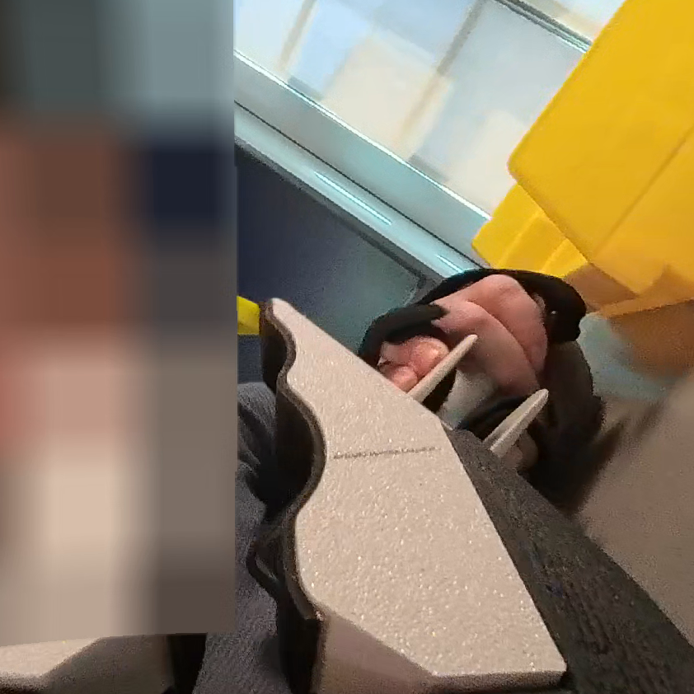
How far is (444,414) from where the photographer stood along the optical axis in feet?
0.930

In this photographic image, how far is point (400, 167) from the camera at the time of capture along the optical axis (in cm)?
301.5

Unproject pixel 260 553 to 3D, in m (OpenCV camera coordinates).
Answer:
(-0.045, 0.100, 0.313)

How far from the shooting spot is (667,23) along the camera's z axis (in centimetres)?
29.0

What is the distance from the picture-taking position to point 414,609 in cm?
7.2

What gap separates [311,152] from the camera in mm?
3141

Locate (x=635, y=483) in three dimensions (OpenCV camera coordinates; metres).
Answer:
(0.095, 0.048, 0.247)

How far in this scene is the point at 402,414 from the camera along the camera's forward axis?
3.97 inches

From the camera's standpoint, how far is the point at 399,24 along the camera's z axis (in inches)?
113.94

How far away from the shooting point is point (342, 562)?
7.6 cm

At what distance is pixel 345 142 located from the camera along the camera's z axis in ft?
10.041

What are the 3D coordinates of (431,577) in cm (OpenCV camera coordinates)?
(0.8, 2.6, 7.6)
